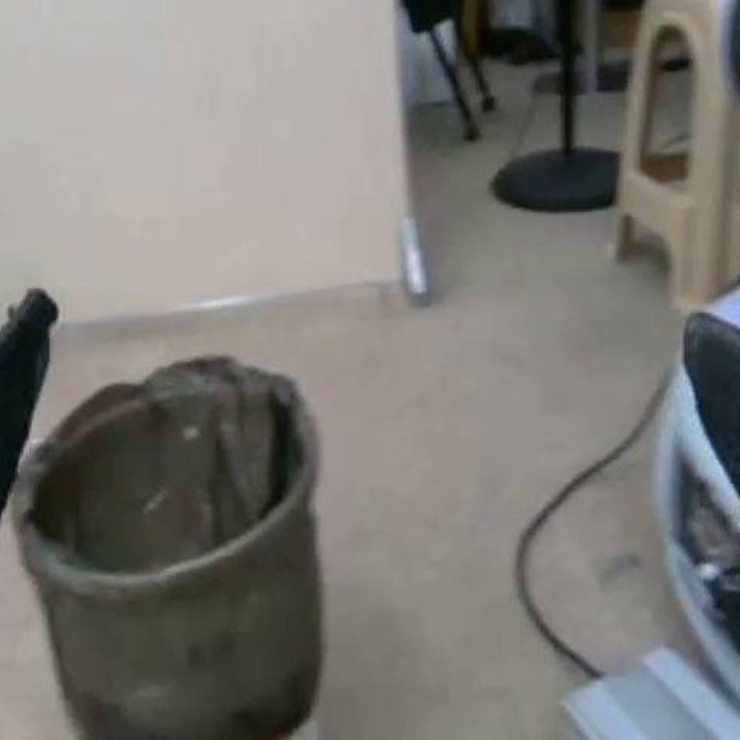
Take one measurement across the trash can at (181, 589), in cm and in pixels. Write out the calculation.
Actual size ~ 21.1 cm
Edges: (39, 594), (320, 586)
Size in the image = sqrt((320 - 39)**2 + (594 - 586)**2) = 281 px
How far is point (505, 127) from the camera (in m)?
2.576
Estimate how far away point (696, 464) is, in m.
0.683
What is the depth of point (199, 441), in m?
0.726
